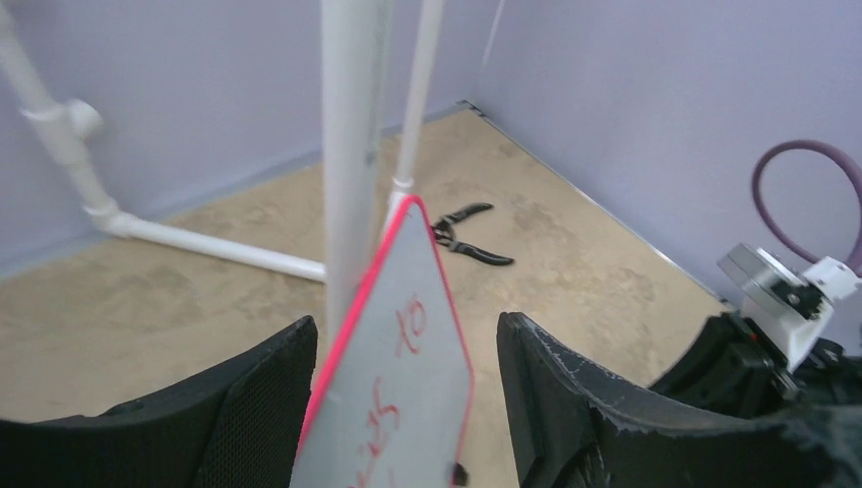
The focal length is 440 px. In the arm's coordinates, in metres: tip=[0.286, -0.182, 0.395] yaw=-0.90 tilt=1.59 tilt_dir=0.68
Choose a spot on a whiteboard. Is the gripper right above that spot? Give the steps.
Whiteboard: at (381, 439)
Where the gripper would land: (372, 463)
Gap right in the picture ≈ 0.004 m
Gap up in the picture ≈ 0.017 m
Picture right, in the arm's axes = (cos(yaw), sin(yaw)) = (cos(-0.90), sin(-0.90)) = (0.622, -0.783)
Picture up, in the arm's axes = (-sin(yaw), cos(yaw)) = (0.783, 0.622)
Move = gap right × picture right + gap up × picture up = 0.004 × (0.622, -0.783) + 0.017 × (0.783, 0.622) = (0.016, 0.007) m
Goal = tip + move = (0.286, -0.182) + (0.016, 0.007) = (0.302, -0.175) m
Distance to move = √(0.016² + 0.007²) = 0.017 m
Lined up (within 0.02 m)? 0.017 < 0.02, so yes
